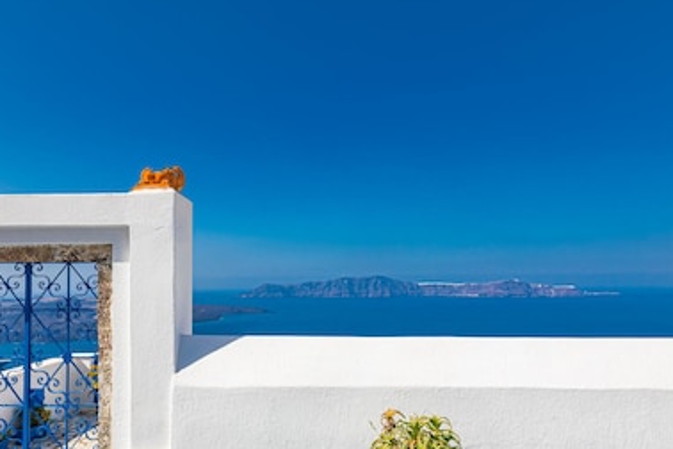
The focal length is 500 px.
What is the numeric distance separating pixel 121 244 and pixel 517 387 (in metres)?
3.20

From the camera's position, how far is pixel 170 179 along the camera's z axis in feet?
12.8

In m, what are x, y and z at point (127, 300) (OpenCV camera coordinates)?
(-1.61, 0.59, 3.72)

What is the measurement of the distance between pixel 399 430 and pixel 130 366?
2028mm

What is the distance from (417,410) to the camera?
11.9 feet

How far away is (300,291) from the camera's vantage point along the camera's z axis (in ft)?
201

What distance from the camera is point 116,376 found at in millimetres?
3659

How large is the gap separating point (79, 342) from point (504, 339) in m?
3.57

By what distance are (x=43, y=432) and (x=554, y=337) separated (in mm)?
6769

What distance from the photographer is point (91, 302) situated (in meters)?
3.86

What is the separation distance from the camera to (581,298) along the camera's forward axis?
77.9 meters

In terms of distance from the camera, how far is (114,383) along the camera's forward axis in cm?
364

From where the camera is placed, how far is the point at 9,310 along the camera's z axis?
3.88 m

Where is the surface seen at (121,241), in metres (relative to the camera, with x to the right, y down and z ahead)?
(-1.67, 0.14, 3.81)

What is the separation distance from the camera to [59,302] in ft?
12.7

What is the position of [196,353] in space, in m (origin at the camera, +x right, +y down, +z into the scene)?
(-1.11, 1.03, 3.86)

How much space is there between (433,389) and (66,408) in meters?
2.85

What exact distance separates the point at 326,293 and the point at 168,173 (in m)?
69.3
